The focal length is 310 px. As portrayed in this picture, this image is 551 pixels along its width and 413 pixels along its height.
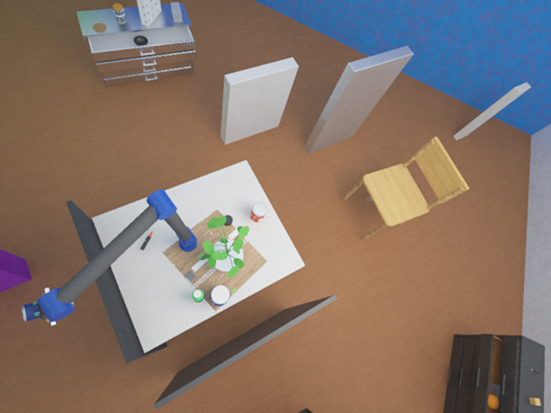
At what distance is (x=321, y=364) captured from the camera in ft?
7.44

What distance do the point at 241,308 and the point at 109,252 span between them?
1557 mm

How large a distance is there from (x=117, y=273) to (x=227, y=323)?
3.508 feet

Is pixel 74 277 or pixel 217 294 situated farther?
pixel 217 294

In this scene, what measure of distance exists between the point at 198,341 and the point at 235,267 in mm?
1249

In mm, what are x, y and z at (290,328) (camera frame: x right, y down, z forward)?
(111, 913, 2318)

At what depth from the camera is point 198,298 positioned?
1.31m

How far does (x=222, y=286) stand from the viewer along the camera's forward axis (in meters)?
1.35

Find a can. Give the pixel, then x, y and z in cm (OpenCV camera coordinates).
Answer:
(258, 212), at (-8.3, 2.9, 152.7)

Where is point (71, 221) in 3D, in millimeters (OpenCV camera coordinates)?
(-1500, 114, 2287)

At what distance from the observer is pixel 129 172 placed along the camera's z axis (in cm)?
251.3

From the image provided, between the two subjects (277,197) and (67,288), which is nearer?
(67,288)

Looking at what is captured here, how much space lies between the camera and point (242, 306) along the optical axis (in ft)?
7.57

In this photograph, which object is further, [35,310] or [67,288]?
[35,310]

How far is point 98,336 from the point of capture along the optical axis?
81.07 inches

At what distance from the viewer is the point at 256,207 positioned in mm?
1534

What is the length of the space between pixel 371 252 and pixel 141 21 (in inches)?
103.49

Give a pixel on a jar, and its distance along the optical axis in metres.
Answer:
[220, 295], 1.335 metres

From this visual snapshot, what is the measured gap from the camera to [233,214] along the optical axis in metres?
1.61
